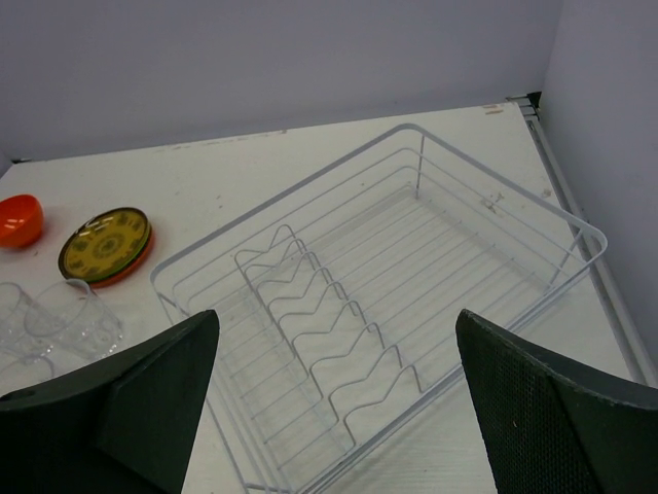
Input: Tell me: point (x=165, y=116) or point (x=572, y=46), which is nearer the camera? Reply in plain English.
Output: Looks like point (x=572, y=46).
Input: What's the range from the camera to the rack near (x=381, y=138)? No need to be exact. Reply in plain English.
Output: It's 56 cm away.
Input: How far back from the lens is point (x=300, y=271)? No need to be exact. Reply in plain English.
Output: The depth is 58 cm.
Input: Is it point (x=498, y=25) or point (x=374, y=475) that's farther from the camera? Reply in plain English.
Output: That would be point (x=498, y=25).
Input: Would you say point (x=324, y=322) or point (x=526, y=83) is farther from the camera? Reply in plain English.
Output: Point (x=526, y=83), I'd say.
